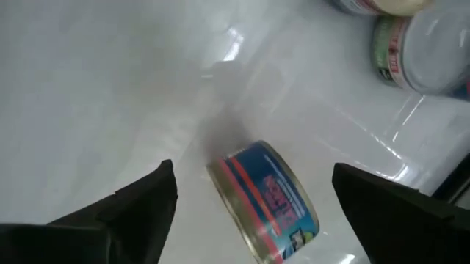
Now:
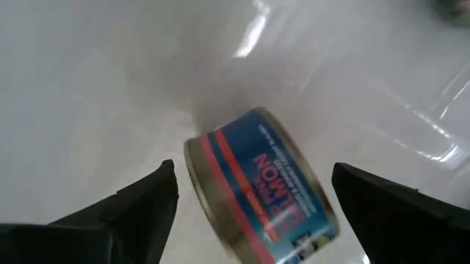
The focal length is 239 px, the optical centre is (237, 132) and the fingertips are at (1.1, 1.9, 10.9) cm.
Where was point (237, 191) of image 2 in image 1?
[253, 200]
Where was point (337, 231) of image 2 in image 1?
[318, 230]
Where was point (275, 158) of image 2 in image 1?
[278, 178]
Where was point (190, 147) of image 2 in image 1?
[214, 169]
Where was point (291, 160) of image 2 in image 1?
[288, 179]
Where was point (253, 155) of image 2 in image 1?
[262, 176]
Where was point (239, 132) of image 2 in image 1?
[250, 160]
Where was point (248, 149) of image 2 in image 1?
[258, 172]
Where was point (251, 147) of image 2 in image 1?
[260, 170]
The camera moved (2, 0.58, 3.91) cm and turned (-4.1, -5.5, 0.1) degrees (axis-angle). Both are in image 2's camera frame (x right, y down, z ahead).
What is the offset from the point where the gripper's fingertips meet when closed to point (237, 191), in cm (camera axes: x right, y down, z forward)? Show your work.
In image 1: (253, 200)
Lens distortion: small
Corrected for the turn = (253, 200) rotated by (4.1, 5.5, -0.1) degrees = (276, 182)
Disparity in x = 276 - 237 = 39 px
Pixels from centre = 276 - 237 = 39 px
Depth = (focal length * move right - pixels from centre * move ahead) / disparity = (239 * 2 - 39 * 3.91) / 39 = (478 - 152.49) / 39 = 325.51 / 39 = 8.3 cm
Right of the camera = (x - centre x) * depth / focal length = (237 - 237) * 8.3 / 239 = 0.0 cm
Down from the camera = (y - centre y) * depth / focal length = (191 - 132) * 8.3 / 239 = 2.0 cm
From the fingertips = (right, down, depth) - fingertips = (0.0, 2.0, 8.3) - (1.1, 1.9, 10.9) = (-1.1, 0.1, -2.6) cm
Between the fingers? yes
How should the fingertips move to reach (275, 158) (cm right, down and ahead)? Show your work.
In image 1: (278, 178)
Lens distortion: small
Corrected for the turn = (278, 178) rotated by (4.1, 5.5, -0.1) degrees = (302, 161)
Disparity in x = 302 - 275 = 27 px
Pixels from centre = 302 - 237 = 65 px
Depth = (focal length * move right - pixels from centre * move ahead) / disparity = (239 * 2 - 65 * 3.91) / 27 = (478 - 254.15) / 27 = 223.85 / 27 = 8.3 cm
Right of the camera = (x - centre x) * depth / focal length = (275 - 237) * 8.3 / 239 = 1.3 cm
Down from the camera = (y - centre y) * depth / focal length = (158 - 132) * 8.3 / 239 = 0.9 cm
From the fingertips = (right, down, depth) - fingertips = (1.3, 0.9, 8.3) - (1.1, 1.9, 10.9) = (0.2, -1.0, -2.6) cm
Between the fingers? no
